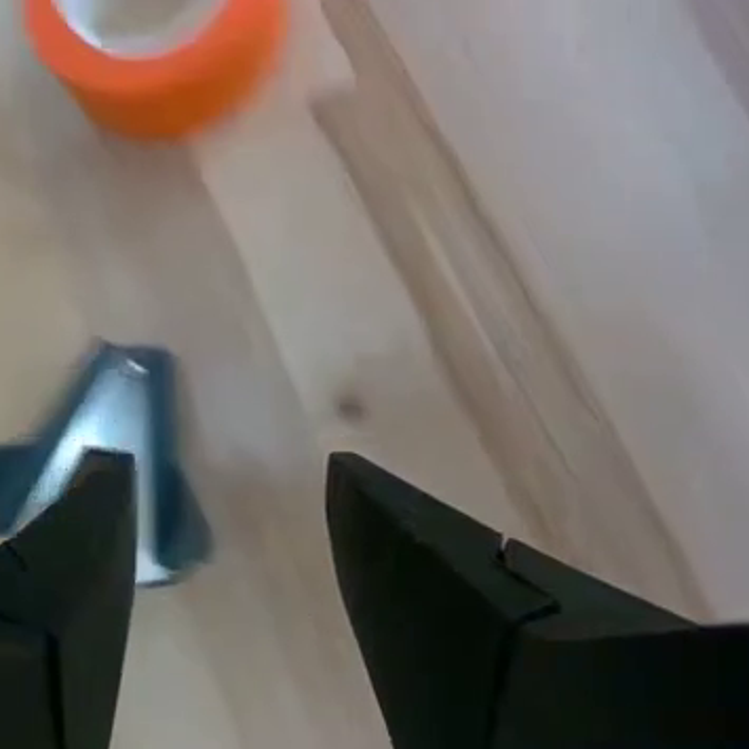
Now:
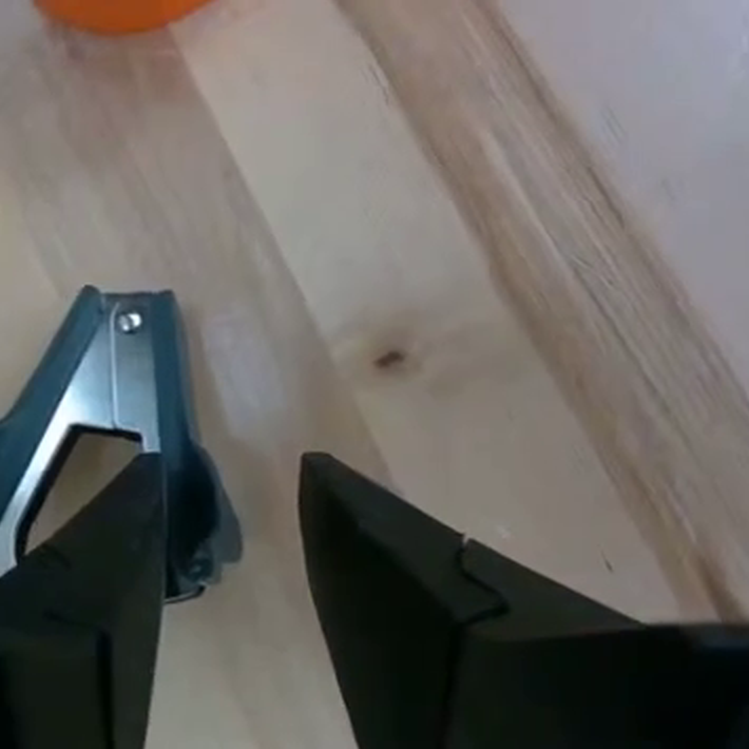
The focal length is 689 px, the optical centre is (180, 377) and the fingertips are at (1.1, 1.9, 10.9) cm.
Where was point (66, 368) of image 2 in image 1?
[76, 401]
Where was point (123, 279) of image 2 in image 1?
[134, 334]
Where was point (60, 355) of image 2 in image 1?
[73, 391]
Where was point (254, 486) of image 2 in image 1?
[229, 503]
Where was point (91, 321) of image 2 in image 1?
[97, 366]
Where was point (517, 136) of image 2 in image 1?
[455, 236]
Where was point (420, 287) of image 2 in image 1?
[377, 353]
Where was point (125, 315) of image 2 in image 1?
[125, 362]
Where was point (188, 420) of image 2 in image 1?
[179, 447]
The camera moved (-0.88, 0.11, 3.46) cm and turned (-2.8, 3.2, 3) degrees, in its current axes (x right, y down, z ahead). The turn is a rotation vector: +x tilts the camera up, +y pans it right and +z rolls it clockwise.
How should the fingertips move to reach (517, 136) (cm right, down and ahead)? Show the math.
In image 1: (455, 236)
Lens distortion: small
Corrected for the turn = (455, 236) rotated by (2.8, -3.2, -3) degrees = (406, 191)
Disparity in x = 406 − 517 = -111 px
Pixels from centre = 406 − 180 = 226 px
Depth = (focal length × move right − pixels from centre × move ahead) / disparity = (689 × (-0.88) − 226 × 3.46) / (-111) = (-606.32 − 781.96) / (-111) = -1388.28 / (-111) = 12.5 cm
Right of the camera = (x − centre x) × depth / focal length = (517 − 180) × 12.5 / 689 = 6.1 cm
Down from the camera = (y − centre y) × depth / focal length = (136 − 377) × 12.5 / 689 = -4.4 cm
Offset = (right, down, depth) − fingertips = (6.1, -4.4, 12.5) − (1.1, 1.9, 10.9) = (5.0, -6.3, 1.6) cm
Between the fingers? no
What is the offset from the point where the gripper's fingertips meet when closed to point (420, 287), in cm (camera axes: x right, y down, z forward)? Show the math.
In image 1: (377, 353)
Lens distortion: small
Corrected for the turn = (377, 353) rotated by (2.8, -3.2, -3) degrees = (334, 311)
Disparity in x = 334 − 420 = -86 px
Pixels from centre = 334 − 180 = 154 px
Depth = (focal length × move right − pixels from centre × move ahead) / disparity = (689 × (-0.88) − 154 × 3.46) / (-86) = (-606.32 − 532.84) / (-86) = -1139.16 / (-86) = 13.2 cm
Right of the camera = (x − centre x) × depth / focal length = (420 − 180) × 13.2 / 689 = 4.6 cm
Down from the camera = (y − centre y) × depth / focal length = (287 − 377) × 13.2 / 689 = -1.7 cm
Offset = (right, down, depth) − fingertips = (4.6, -1.7, 13.2) − (1.1, 1.9, 10.9) = (3.5, -3.6, 2.3) cm
Between the fingers? no
